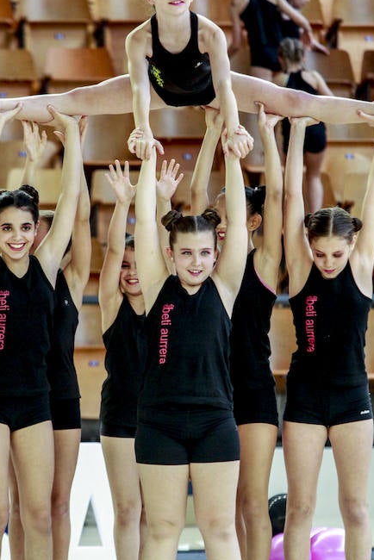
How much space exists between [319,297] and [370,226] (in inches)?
13.5

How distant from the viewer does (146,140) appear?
7447 mm

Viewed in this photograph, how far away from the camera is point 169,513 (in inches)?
273

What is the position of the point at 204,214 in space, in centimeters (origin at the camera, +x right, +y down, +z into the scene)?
(6, -23, 756)

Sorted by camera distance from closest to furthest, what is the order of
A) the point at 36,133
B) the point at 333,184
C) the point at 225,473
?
the point at 225,473 < the point at 36,133 < the point at 333,184

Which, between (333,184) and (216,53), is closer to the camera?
(216,53)

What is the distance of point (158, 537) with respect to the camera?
22.7ft

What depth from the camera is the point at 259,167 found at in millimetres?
15178

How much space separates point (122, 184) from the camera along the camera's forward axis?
8016 mm

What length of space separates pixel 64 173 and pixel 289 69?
6877 millimetres

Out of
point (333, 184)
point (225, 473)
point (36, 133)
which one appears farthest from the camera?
point (333, 184)

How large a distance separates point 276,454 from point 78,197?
479cm

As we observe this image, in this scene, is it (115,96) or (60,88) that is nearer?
(115,96)

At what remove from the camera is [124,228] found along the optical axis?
8.25 metres

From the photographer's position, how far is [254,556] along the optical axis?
303 inches

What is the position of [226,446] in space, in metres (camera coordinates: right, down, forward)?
(0.13, 0.55, 6.96)

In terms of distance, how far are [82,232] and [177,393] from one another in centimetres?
155

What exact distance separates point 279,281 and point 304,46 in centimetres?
285

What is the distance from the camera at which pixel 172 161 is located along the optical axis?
856cm

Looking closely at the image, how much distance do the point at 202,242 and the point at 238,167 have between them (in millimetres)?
374

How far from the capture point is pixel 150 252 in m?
7.32

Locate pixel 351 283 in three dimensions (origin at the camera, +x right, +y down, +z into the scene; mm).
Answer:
(603, 14, 7785)
